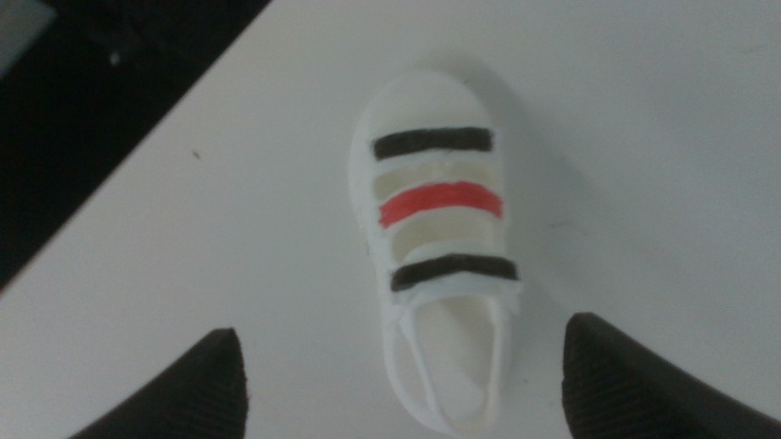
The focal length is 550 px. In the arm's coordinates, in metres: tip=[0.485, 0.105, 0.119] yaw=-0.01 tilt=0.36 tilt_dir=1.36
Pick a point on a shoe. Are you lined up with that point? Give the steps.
Shoe: at (436, 255)
Where the gripper would land: (390, 299)
Gap right in the picture ≈ 0.015 m
Gap up in the picture ≈ 0.015 m
Picture right, in the arm's axes = (cos(yaw), sin(yaw)) = (cos(-0.01), sin(-0.01)) = (1.000, -0.010)
Picture up, in the arm's axes = (-sin(yaw), cos(yaw)) = (0.010, 1.000)
Move = gap right · picture right + gap up · picture up = 0.015 · (1.000, -0.010) + 0.015 · (0.010, 1.000) = (0.015, 0.015) m
Goal = tip + move = (0.485, 0.105) + (0.015, 0.015) = (0.500, 0.120) m
Distance to move = √(0.015² + 0.015²) = 0.021 m
Lined up (within 0.02 m)? 0.021 ≥ 0.02, so no
